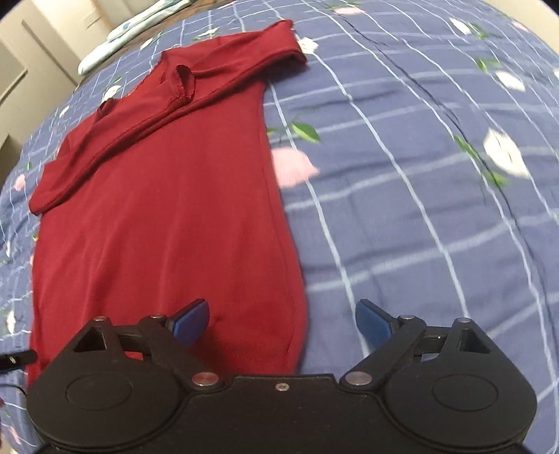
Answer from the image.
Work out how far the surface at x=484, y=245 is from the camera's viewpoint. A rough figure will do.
14cm from the camera.
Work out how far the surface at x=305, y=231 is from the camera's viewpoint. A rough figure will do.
18cm from the camera.
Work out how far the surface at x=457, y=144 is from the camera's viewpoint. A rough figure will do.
18cm from the camera.
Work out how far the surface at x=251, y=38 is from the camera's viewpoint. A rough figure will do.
29cm from the camera.
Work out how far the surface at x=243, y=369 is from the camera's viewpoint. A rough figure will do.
15cm from the camera.
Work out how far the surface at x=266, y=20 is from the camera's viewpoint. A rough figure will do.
34cm from the camera.
